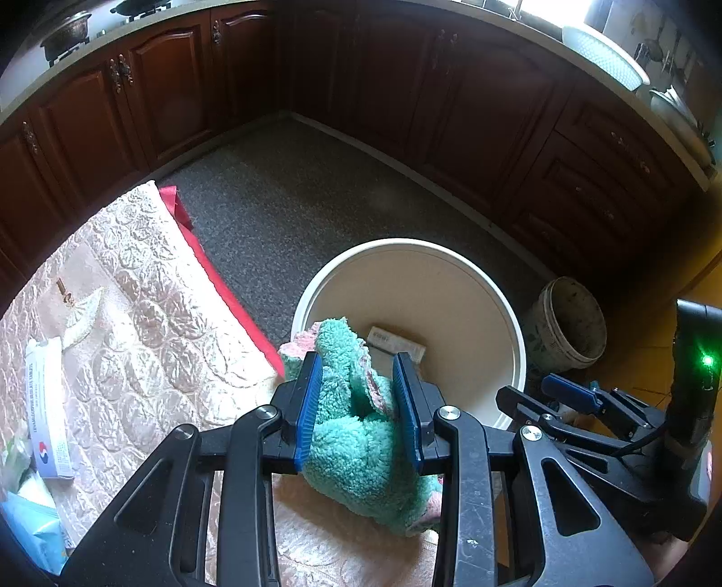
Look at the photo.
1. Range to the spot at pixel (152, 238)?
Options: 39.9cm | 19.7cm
19.7cm
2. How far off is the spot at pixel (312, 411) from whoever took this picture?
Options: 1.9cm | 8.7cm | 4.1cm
8.7cm
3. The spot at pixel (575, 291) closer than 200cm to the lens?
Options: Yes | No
Yes
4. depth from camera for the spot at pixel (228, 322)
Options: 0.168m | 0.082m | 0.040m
0.168m
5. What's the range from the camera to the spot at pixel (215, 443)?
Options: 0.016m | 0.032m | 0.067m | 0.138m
0.067m
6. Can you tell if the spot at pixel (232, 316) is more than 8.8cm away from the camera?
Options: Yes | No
Yes
